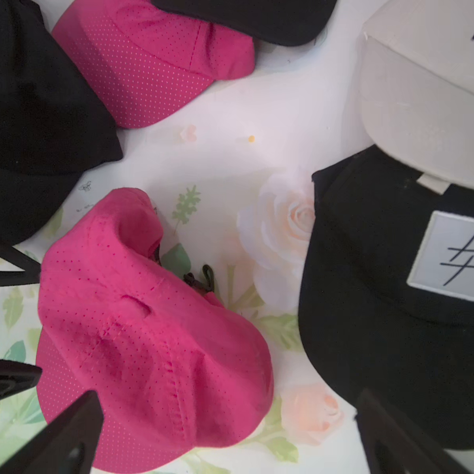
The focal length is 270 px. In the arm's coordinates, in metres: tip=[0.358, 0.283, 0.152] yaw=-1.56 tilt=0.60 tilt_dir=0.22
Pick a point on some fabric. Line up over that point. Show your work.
Fabric: pixel (139, 341)
Going straight down, the gripper lands at: (246, 350)
Error right in the picture ≈ -0.062 m
Error up in the picture ≈ 0.007 m
Picture right, in the arm's axes = (cos(yaw), sin(yaw)) = (cos(-1.56), sin(-1.56)) = (0.011, -1.000)
Picture up, in the arm's axes = (-sin(yaw), cos(yaw)) = (1.000, 0.011)
Move = error right × picture right + error up × picture up = -0.062 × (0.011, -1.000) + 0.007 × (1.000, 0.011) = (0.006, 0.062) m
New position = tip + move = (0.358, 0.283) + (0.006, 0.062) = (0.364, 0.345) m
Distance to move = √(0.006² + 0.062²) = 0.062 m
Lined up to begin with (within 0.02 m)? 0.062 ≥ 0.02, so no
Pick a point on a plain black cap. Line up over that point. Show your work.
Plain black cap: pixel (281, 22)
Going straight down, the gripper lands at: (246, 350)
Error right in the picture ≈ 0.028 m
Error up in the picture ≈ 0.266 m
Picture right, in the arm's axes = (cos(yaw), sin(yaw)) = (cos(-1.56), sin(-1.56)) = (0.011, -1.000)
Picture up, in the arm's axes = (-sin(yaw), cos(yaw)) = (1.000, 0.011)
Move = error right × picture right + error up × picture up = 0.028 × (0.011, -1.000) + 0.266 × (1.000, 0.011) = (0.266, -0.025) m
New position = tip + move = (0.358, 0.283) + (0.266, -0.025) = (0.624, 0.258) m
Distance to move = √(0.266² + (-0.025)²) = 0.267 m
Lined up to begin with (within 0.02 m)? 0.267 ≥ 0.02, so no
